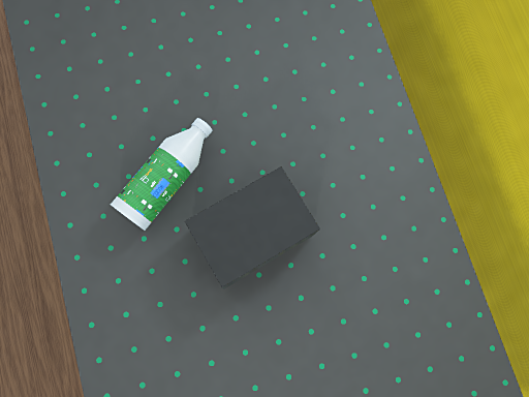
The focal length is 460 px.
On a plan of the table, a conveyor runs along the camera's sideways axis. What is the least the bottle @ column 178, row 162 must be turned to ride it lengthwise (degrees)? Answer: 54
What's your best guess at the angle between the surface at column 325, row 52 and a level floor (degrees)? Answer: 0
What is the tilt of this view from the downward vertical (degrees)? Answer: 13
